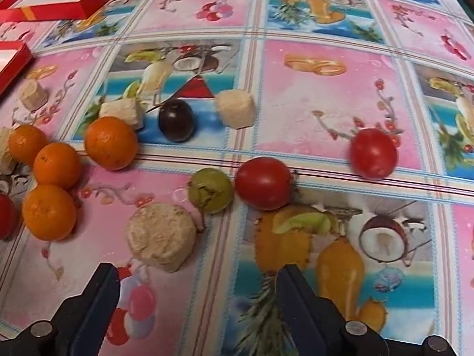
If a pointer landed on the orange seen at <47, 208> when it was meant for the green grape seen at <209, 187>, which direction would correct it, left or right? Answer: right
A mislabeled point sits on the orange seen at <47, 208> although it was supposed to mark the green grape seen at <209, 187>. Is the mistake an offset to the left or right? Answer: left
